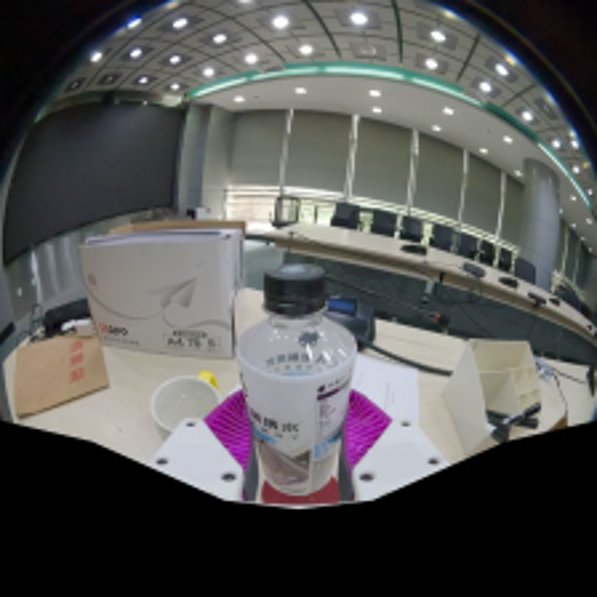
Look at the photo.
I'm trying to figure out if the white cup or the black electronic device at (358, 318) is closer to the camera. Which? the white cup
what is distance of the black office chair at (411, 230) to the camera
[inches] 163.9 in
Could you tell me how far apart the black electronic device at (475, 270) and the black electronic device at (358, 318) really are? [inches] 56.3 in
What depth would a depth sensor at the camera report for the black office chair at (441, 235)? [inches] 144.5 in
